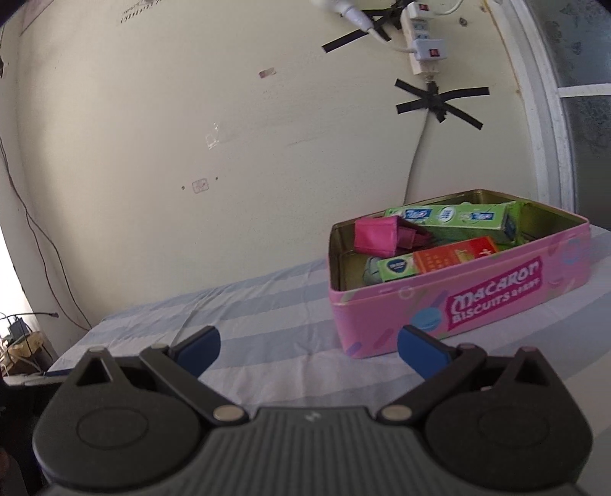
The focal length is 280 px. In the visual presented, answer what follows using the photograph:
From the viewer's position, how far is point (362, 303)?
23.1 cm

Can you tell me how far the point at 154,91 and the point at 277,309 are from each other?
20.34 inches

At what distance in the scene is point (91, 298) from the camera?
0.62 metres

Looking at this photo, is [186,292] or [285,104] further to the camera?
[186,292]

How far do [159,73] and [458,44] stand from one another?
64.0 cm

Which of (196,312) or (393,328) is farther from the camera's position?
(196,312)

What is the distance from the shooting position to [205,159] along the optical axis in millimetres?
509

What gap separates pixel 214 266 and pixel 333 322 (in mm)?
356

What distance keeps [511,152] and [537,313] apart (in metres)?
0.47

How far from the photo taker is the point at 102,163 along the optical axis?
0.50 meters

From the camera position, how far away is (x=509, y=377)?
61 mm

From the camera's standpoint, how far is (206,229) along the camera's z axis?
560 mm

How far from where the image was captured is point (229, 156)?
50.8 cm

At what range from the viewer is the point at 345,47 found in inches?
16.92

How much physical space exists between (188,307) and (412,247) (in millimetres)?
423

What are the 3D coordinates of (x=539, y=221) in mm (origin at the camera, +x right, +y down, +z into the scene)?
(318, -58, 304)

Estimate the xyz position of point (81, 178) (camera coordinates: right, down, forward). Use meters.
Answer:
(-0.574, -0.211, 0.509)

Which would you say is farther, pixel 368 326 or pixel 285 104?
pixel 285 104

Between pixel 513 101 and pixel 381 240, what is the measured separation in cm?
51.2

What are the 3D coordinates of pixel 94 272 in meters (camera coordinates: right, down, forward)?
(-0.582, 0.026, 0.598)

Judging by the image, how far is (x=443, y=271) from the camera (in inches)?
8.45

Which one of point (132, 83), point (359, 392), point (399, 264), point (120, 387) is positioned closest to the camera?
point (120, 387)

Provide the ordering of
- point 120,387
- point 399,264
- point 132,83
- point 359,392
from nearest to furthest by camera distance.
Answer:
1. point 120,387
2. point 359,392
3. point 399,264
4. point 132,83
